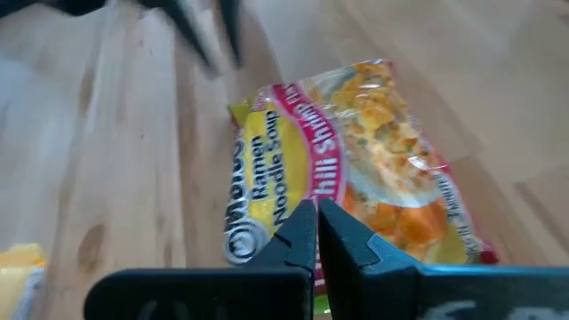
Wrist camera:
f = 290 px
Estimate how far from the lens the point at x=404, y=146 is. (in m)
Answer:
approximately 0.131 meters
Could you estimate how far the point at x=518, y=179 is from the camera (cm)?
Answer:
approximately 14.1 centimeters
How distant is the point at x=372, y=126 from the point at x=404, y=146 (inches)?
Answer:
approximately 0.7 inches
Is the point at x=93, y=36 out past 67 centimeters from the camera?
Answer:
no
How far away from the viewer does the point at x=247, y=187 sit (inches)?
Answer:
approximately 5.6 inches
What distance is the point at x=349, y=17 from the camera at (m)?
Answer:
approximately 0.236 meters
